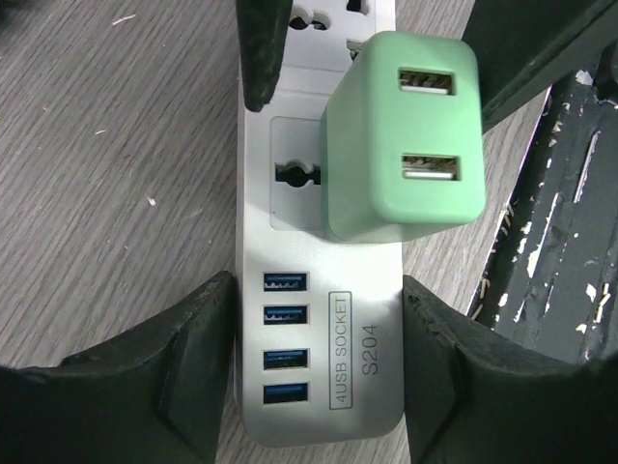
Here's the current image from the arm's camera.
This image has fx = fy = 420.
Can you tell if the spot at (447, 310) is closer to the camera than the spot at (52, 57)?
yes
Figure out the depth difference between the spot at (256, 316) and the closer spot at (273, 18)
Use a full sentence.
From the camera, the spot at (256, 316) is more distant than the spot at (273, 18) by 4.3 centimeters.
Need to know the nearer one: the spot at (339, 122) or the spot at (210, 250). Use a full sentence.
Comparing the spot at (339, 122) with the spot at (210, 250), the nearer to the camera is the spot at (339, 122).
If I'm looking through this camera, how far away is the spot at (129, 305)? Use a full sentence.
The camera is separated from the spot at (129, 305) by 14.7 centimeters.
